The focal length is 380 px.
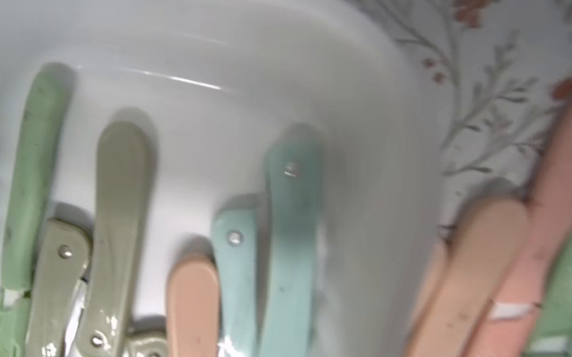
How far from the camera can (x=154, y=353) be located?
155 millimetres

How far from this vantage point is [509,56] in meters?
0.172

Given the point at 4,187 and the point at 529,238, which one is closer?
the point at 4,187

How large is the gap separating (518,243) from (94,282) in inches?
6.90

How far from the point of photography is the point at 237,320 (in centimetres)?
15.7

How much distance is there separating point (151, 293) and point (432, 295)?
12.1 cm

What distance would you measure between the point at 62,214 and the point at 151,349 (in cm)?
6.9

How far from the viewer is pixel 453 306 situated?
16.5 centimetres

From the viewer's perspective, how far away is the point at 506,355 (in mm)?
174

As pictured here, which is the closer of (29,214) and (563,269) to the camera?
(29,214)

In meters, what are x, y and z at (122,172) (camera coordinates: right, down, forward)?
(-0.069, -0.002, 0.151)

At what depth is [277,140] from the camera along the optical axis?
164 millimetres

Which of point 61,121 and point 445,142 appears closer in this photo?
point 61,121

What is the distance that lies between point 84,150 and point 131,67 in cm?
3.8

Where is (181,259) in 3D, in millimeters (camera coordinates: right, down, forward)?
(-45, 32, 153)

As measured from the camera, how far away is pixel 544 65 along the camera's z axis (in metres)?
0.174

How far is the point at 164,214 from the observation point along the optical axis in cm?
16.0

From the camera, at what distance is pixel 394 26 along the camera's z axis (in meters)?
0.166

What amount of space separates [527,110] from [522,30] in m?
0.028

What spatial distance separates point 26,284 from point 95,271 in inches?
1.20

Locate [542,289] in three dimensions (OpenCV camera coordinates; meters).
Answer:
(0.103, 0.044, 0.173)
